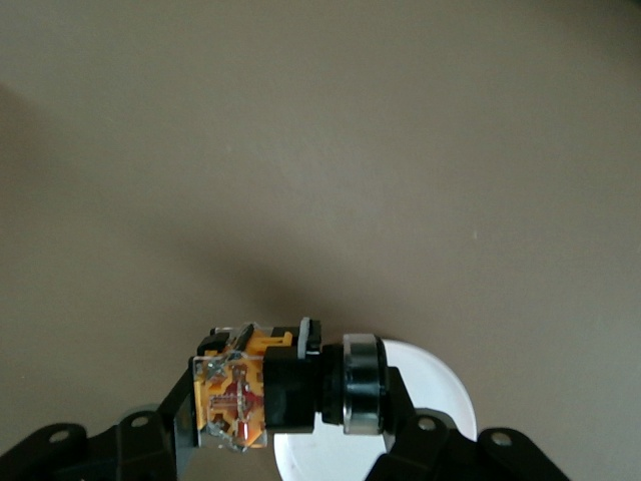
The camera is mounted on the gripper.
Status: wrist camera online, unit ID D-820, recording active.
Next, the distance between the orange switch located at (291, 385) and the point at (160, 382).
Answer:
28.2 centimetres
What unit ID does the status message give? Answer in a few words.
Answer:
D-820
So how far away from us is the point at (60, 173) in this picture?
Answer:
34.2 centimetres
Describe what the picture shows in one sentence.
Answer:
A gripper with two black fingers holds a push-button switch with a clear and orange body, above a round white object on a plain grey-beige surface.
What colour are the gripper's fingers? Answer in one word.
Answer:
Black
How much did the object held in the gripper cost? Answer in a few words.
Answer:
Can't tell from the photo.
